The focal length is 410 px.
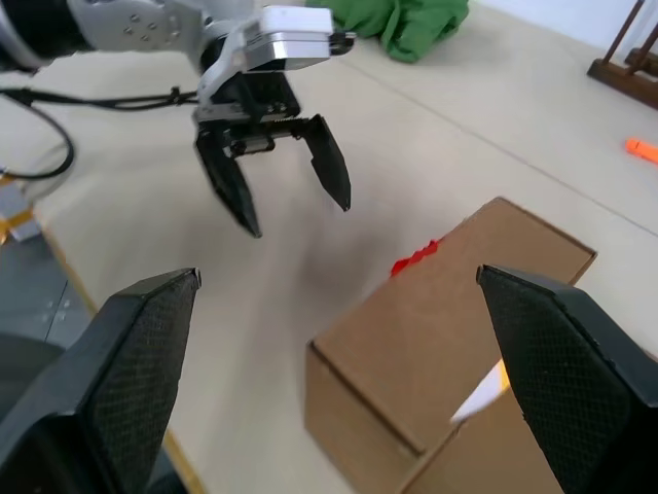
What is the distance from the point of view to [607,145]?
0.43m

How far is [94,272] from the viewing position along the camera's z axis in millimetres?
279

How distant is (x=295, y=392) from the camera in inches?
8.87

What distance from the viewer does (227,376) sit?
23.0 cm

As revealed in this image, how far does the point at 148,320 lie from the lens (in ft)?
0.24

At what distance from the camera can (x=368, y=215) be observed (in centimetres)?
32.9

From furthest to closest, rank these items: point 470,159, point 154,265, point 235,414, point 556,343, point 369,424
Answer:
point 470,159, point 154,265, point 235,414, point 369,424, point 556,343

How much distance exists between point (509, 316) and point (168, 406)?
0.07 meters

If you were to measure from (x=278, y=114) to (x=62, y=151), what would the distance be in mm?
230

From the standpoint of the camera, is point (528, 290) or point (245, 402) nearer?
point (528, 290)

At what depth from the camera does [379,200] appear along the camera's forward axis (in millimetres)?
343

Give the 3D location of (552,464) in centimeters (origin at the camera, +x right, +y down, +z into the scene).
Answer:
(4.1, 4.0, 7.2)

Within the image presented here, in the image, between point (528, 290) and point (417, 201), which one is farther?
point (417, 201)

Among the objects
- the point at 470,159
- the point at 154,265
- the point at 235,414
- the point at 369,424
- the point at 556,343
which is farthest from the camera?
the point at 470,159

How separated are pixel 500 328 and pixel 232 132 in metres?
0.21

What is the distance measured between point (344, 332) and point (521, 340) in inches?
3.19

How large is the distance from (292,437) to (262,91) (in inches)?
7.97

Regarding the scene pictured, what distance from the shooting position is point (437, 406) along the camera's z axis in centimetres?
13.7

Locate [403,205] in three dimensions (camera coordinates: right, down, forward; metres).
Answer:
(0.068, -0.031, 0.340)

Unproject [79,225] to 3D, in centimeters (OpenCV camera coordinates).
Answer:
(-18.7, -1.2, 30.9)

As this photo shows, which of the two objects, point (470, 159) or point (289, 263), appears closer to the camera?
point (289, 263)

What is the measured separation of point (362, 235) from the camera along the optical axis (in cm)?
31.4

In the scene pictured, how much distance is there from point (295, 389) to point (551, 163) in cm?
34.0
